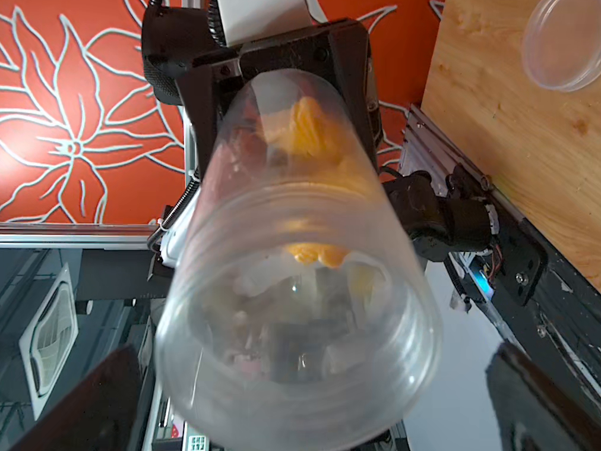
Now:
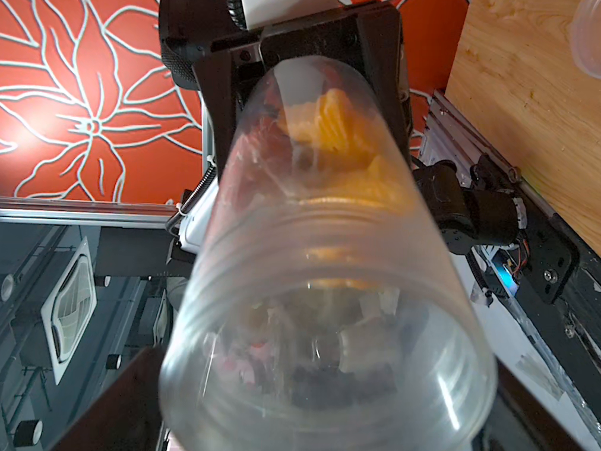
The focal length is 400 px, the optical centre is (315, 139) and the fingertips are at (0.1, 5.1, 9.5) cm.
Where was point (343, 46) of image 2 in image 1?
[316, 60]
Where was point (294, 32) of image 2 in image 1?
[270, 48]
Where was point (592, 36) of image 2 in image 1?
[540, 50]
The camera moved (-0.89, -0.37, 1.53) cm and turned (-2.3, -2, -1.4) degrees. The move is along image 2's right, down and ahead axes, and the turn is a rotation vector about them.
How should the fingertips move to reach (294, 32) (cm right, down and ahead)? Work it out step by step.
Match in image 1: (270, 48)
Lens distortion: small
Corrected for the turn = (270, 48) rotated by (2.3, 2, 1.4) degrees = (286, 30)
Shift in x = 286 - 294 = -8 px, too small to triangulate
Depth ≈ 19.3 cm
Right of the camera ≈ -1.0 cm
Down from the camera ≈ -4.8 cm
Offset = (right, down, depth) - fingertips = (-1.0, -4.8, 19.3) - (0.1, 5.1, 9.5) = (-1.1, -9.9, 9.8) cm
Would the fingertips close on that exact spot? no
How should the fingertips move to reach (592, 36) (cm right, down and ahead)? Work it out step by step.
Match in image 1: (540, 50)
Lens distortion: small
Corrected for the turn = (540, 50) rotated by (2.3, 2, 1.4) degrees = (563, 37)
Shift in x = 563 - 592 = -29 px
Pixels from centre = 563 - 315 = 248 px
Depth = (focal length × move right - pixels from centre × move ahead) / shift = (400 × (-0.89) - 248 × 1.53) / (-29) = (-356 - 379.44) / (-29) = -735.44 / (-29) = 25.4 cm
Right of the camera ≈ 17.7 cm
Down from the camera ≈ -6.1 cm
Offset = (right, down, depth) - fingertips = (17.7, -6.1, 25.4) - (0.1, 5.1, 9.5) = (17.6, -11.2, 15.9) cm
Would the fingertips close on that exact spot? no
